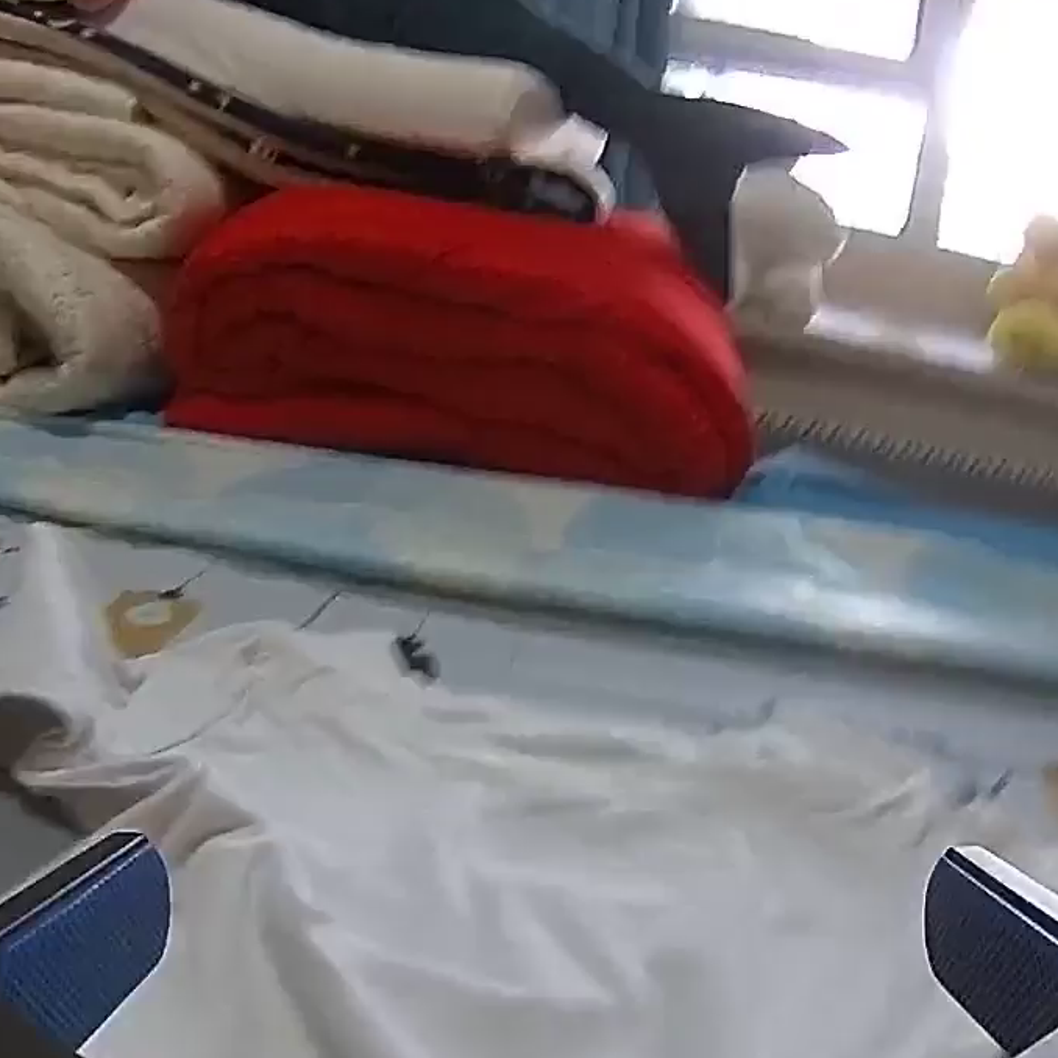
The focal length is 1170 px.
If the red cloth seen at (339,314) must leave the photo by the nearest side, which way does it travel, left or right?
left
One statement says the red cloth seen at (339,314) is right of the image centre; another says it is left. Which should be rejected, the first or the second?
the first
